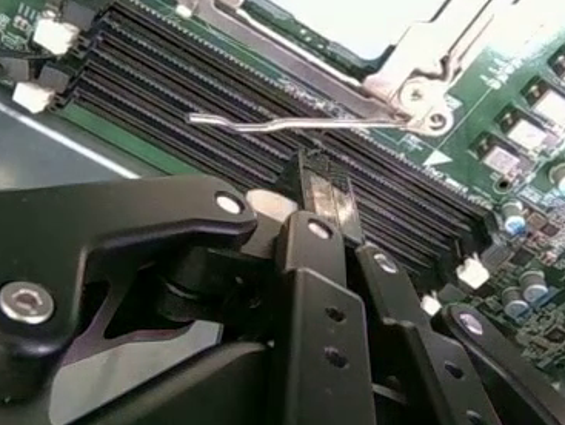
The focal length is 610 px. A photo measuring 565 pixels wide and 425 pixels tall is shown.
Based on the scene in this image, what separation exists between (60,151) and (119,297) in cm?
10.1

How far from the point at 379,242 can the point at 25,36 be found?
130 millimetres

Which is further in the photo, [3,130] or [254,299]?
[3,130]

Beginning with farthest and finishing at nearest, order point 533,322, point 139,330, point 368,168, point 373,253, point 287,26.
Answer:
point 533,322, point 368,168, point 287,26, point 373,253, point 139,330

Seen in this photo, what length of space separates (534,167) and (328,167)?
0.241 feet

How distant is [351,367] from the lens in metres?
0.085

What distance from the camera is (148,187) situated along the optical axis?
0.108 metres

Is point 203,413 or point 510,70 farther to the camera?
point 510,70

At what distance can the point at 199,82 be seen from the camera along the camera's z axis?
0.180 m

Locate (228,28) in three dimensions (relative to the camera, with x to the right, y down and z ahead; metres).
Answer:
(-0.015, -0.051, 0.170)

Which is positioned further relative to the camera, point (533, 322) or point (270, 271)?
point (533, 322)

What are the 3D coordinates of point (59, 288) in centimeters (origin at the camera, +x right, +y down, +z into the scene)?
(-2.8, 1.0, 7.6)

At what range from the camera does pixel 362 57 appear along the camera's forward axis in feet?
0.549

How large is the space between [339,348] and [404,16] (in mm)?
105

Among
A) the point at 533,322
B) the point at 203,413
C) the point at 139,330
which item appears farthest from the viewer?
the point at 533,322

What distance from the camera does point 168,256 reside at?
0.349 feet

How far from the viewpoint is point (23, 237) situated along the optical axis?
0.266 feet

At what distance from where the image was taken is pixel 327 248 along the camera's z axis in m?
0.119

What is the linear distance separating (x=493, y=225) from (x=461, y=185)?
0.64 inches

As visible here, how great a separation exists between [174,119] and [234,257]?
87 millimetres

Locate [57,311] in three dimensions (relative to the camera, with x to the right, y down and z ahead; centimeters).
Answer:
(-2.7, 1.2, 7.3)

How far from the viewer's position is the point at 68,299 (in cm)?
7.5

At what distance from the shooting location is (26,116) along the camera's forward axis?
0.188 m
